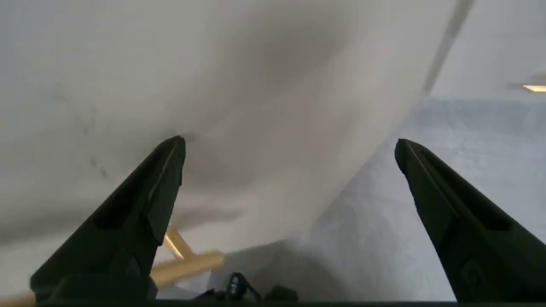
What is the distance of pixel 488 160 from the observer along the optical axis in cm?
61.6

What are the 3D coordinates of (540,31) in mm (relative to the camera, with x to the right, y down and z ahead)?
(291, -132, 300)

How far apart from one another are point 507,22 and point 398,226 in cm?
47.4

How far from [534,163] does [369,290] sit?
1.467 feet

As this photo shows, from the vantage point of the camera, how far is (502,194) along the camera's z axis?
59.4 centimetres

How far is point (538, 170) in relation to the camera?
581 millimetres

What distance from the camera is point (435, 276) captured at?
1.989ft

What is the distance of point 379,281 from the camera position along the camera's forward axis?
25.16 inches

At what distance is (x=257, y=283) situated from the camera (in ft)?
2.434

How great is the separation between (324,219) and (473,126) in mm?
413

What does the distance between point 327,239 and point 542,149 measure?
0.502m

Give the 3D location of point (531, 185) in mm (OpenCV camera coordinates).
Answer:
(545, 67, 580)

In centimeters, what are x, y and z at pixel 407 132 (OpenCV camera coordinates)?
(34.1, -5.2, 69.8)

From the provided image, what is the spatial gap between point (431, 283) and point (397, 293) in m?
0.076

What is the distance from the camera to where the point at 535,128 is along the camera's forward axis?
0.596 meters

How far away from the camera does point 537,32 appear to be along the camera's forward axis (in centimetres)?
30.2

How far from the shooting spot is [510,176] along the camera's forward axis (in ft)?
1.952

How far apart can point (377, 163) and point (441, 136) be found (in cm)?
15.8
